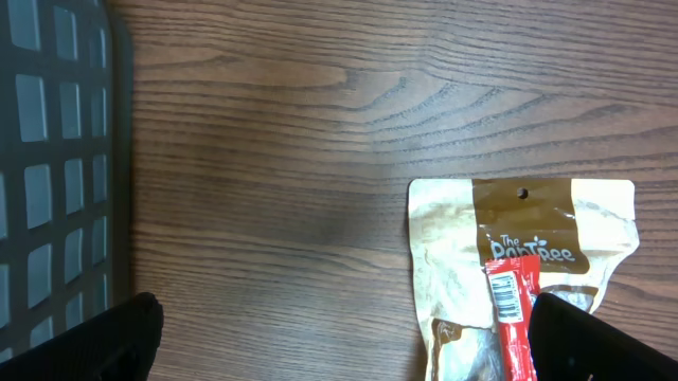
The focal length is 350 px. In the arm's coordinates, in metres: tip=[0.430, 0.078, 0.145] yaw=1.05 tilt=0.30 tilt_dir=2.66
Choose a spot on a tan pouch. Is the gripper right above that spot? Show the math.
Tan pouch: at (450, 276)
Going straight down, the gripper lands at: (340, 204)
Offset right in the image: about 0.076 m
Offset up in the image: about -0.046 m
Image right, in the arm's axes = (cos(yaw), sin(yaw)) = (cos(1.05), sin(1.05)) = (0.498, 0.867)
Image up, in the arm's axes = (-sin(yaw), cos(yaw)) = (-0.867, 0.498)
Move = offset right * image right + offset up * image up = 0.076 * (0.498, 0.867) + (-0.046) * (-0.867, 0.498) = (0.078, 0.043) m
New position = tip + move = (0.430, 0.078) + (0.078, 0.043) = (0.508, 0.121) m
Distance to move = sqrt(0.078^2 + 0.043^2) = 0.089 m
Lined up (within 0.02 m)? 0.089 >= 0.02, so no
